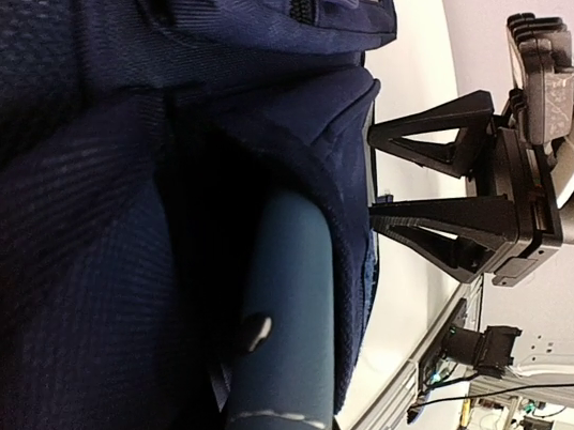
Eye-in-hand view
In the real scene, the spot at 564,316 and the spot at 256,5 are separated by 79.7 centimeters, point to point.
The spot at 426,183 is more remote from the camera than the spot at 179,349 by 40.6 centimeters.
Between the spot at 564,316 and the spot at 110,74, the nearer to the camera turns out to be the spot at 110,74.
The photo places the spot at 389,48 at a depth of 37.9 centimeters.
